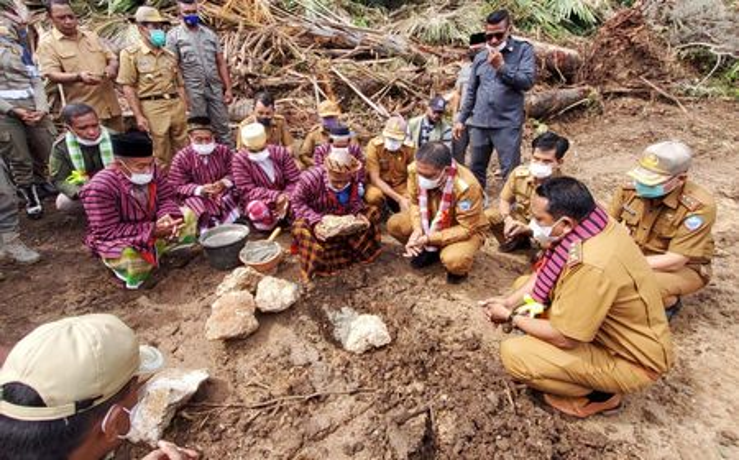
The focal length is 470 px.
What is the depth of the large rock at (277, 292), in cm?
346.5
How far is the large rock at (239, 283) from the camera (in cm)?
362.3
